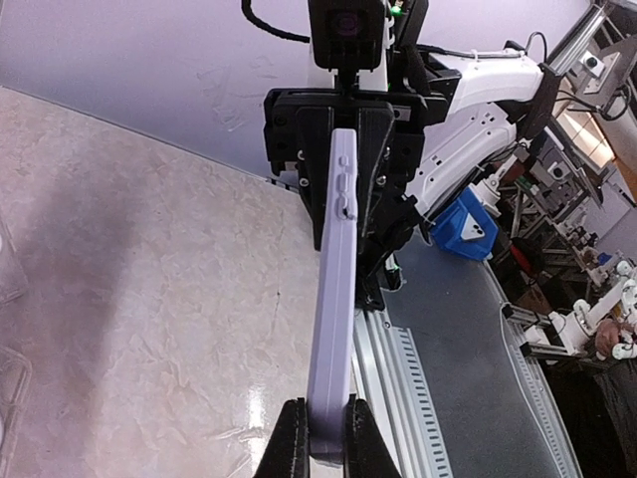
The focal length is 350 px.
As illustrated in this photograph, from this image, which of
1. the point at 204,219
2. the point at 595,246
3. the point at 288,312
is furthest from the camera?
the point at 595,246

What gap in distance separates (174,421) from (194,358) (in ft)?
0.233

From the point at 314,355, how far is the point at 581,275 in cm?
359.8

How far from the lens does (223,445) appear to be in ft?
0.887

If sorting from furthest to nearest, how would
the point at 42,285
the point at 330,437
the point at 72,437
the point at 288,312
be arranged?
1. the point at 288,312
2. the point at 42,285
3. the point at 72,437
4. the point at 330,437

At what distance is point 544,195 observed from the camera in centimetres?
337.2

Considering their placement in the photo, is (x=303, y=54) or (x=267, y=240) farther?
(x=303, y=54)

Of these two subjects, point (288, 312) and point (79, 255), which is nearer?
point (79, 255)

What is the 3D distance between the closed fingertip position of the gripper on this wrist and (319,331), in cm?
2.5

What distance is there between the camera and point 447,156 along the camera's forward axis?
1.513 ft

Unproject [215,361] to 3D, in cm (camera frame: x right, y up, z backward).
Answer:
(-10.4, -12.2, -32.8)

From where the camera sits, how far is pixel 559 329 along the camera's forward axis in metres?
0.845

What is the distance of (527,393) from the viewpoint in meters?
0.592

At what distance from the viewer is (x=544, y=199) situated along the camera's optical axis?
3.367 metres

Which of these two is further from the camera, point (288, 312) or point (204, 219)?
point (204, 219)

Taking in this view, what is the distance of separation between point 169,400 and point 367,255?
353 mm

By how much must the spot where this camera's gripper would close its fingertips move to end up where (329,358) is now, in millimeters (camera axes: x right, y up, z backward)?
(2, 17, 0)

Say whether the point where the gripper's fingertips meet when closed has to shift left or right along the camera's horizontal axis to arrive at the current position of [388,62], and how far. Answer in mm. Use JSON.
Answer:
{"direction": "right", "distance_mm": 55}

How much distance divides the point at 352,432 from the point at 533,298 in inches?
131.82

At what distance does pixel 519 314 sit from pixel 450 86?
70.4 centimetres

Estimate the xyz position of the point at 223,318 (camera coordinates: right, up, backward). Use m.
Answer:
(-0.106, -0.086, -0.371)

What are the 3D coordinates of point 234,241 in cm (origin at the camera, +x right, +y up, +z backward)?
(-11.4, -0.2, -46.4)

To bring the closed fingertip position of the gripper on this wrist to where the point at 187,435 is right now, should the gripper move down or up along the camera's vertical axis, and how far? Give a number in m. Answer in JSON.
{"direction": "down", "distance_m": 0.120}

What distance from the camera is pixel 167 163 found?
19.52 inches

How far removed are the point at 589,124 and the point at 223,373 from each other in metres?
4.565

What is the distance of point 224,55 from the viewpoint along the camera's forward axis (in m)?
0.517

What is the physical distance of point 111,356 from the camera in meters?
0.269
